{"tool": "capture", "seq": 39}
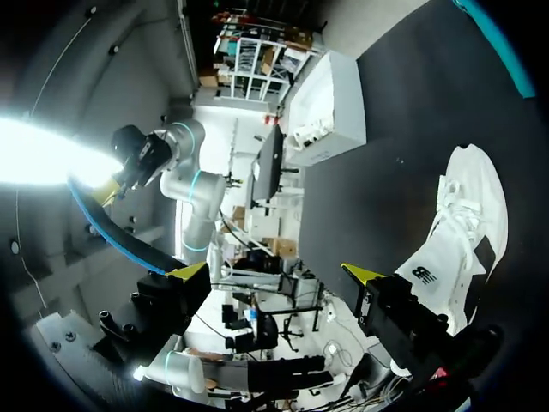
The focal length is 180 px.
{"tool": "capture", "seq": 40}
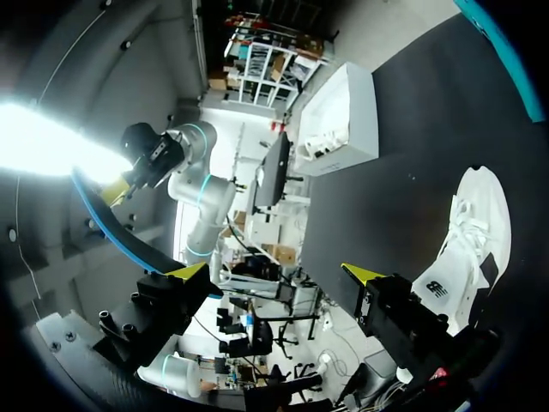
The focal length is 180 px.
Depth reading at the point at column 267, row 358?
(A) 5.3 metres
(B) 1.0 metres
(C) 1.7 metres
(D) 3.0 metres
D
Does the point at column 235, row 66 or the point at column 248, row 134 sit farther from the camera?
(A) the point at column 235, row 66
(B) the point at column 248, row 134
B
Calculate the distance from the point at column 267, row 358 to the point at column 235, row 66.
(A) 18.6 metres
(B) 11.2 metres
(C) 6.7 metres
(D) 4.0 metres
C
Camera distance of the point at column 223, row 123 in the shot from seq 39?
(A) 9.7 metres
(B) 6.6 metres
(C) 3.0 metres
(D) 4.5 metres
D
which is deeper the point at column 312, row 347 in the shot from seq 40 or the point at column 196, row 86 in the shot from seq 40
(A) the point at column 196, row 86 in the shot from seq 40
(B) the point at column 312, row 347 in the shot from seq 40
A
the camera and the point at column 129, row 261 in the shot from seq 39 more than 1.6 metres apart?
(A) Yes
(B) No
A
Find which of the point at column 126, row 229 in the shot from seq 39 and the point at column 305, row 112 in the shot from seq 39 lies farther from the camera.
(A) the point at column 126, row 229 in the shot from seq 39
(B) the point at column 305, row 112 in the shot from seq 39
A
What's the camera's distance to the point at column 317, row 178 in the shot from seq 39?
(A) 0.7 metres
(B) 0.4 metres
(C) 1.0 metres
A
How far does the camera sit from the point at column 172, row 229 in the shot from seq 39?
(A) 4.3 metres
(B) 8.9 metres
A
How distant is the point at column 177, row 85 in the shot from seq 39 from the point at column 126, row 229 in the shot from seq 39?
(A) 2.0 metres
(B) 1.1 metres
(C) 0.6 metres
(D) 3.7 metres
D
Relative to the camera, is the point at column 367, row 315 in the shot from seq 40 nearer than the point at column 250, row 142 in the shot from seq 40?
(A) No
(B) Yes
B
